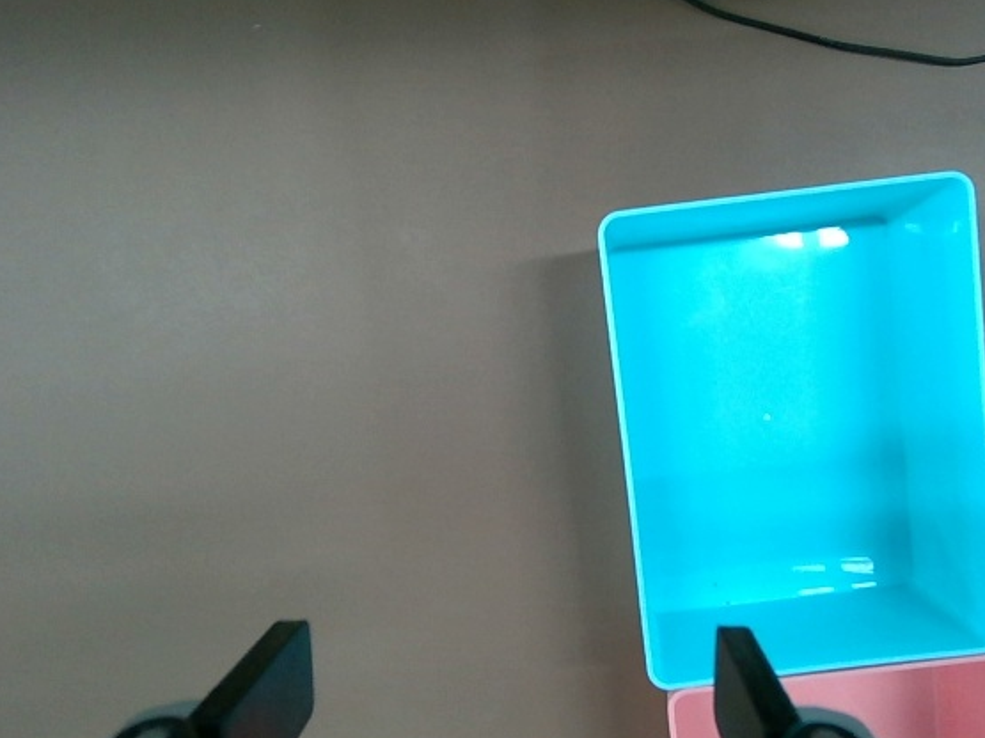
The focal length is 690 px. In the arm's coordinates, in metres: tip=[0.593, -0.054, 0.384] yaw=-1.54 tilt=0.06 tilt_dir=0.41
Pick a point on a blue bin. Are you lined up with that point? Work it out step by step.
Blue bin: at (795, 330)
Where the gripper would land: (558, 437)
Offset right in the picture ≈ 0.186 m
Offset up in the picture ≈ 0.082 m
Picture right, in the arm's axes = (cos(yaw), sin(yaw)) = (cos(-1.54), sin(-1.54)) = (0.031, -1.000)
Picture up, in the arm's axes = (-sin(yaw), cos(yaw)) = (1.000, 0.031)
Move = offset right × picture right + offset up × picture up = 0.186 × (0.031, -1.000) + 0.082 × (1.000, 0.031) = (0.088, -0.183) m
Goal = tip + move = (0.593, -0.054) + (0.088, -0.183) = (0.681, -0.237) m
Length of the move = √(0.088² + (-0.183)²) = 0.203 m
Lined up (within 0.02 m)? 0.203 ≥ 0.02, so no
